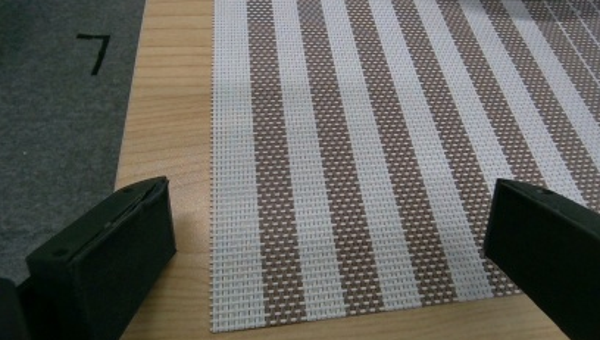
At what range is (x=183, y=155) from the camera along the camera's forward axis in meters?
0.107

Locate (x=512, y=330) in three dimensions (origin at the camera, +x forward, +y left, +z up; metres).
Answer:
(0.089, -0.060, -0.045)

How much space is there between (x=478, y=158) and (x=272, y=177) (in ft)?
0.242

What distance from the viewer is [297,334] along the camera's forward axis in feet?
0.281

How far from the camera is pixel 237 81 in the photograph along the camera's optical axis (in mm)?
121

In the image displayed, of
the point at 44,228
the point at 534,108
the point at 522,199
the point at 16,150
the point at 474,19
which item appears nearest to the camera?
the point at 522,199

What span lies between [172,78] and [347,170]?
74 mm

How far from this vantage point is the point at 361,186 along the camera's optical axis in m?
0.106

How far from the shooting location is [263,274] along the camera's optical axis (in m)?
0.092

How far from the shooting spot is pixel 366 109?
120 millimetres

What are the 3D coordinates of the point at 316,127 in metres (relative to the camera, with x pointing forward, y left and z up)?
(0.115, -0.006, 0.015)

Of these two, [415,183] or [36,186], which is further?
[36,186]

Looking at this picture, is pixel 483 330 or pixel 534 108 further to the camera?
pixel 534 108

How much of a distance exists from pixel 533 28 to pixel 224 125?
0.487 feet

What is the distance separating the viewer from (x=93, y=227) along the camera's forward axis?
6.1 cm

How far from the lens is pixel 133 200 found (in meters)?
0.071

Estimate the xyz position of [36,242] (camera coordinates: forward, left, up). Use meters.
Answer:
(0.692, 0.577, -0.158)

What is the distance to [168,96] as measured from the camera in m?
0.117

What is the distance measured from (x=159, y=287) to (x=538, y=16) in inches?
7.75

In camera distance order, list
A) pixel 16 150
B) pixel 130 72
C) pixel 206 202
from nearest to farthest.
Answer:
pixel 206 202 < pixel 16 150 < pixel 130 72

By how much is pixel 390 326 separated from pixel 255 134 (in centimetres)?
7.3

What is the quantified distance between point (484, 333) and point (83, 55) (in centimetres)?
116.1
